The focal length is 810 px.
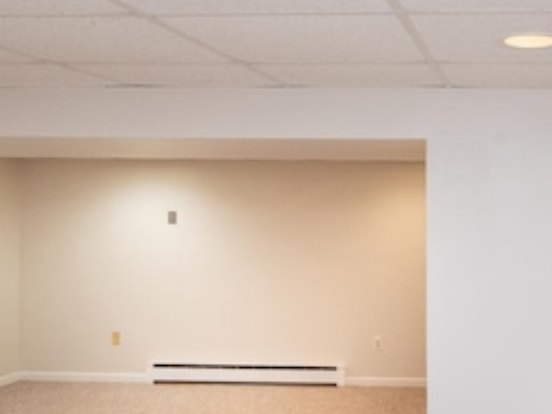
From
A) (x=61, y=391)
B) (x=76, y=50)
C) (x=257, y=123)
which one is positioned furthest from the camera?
(x=61, y=391)

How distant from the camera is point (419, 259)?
23.6 ft

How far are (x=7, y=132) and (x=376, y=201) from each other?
4.50 metres

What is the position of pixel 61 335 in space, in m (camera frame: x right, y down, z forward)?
(-2.03, 1.23, 7.77)

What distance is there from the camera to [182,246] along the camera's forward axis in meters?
7.63

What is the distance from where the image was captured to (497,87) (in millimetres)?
2987

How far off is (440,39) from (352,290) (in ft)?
17.1

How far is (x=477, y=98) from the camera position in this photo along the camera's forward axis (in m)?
3.02

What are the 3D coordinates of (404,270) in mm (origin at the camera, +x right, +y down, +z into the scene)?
(1177, 584, 7272)

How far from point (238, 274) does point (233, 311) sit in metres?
0.34

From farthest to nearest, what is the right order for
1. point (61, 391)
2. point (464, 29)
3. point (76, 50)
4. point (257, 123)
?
point (61, 391) → point (257, 123) → point (76, 50) → point (464, 29)

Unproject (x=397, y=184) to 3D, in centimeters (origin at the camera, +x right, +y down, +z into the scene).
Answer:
(112, -20, 733)

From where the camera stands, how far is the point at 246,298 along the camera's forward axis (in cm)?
750

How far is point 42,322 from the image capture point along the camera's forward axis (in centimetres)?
779

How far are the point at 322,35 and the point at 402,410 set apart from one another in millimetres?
4691

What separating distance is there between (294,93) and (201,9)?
109 cm

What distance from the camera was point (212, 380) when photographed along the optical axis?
747cm

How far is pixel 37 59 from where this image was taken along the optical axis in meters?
2.73

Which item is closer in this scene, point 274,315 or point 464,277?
point 464,277

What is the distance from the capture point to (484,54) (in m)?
2.47

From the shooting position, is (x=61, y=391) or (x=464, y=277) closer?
(x=464, y=277)

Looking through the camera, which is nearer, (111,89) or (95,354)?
(111,89)

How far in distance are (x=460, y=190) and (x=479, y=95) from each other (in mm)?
362
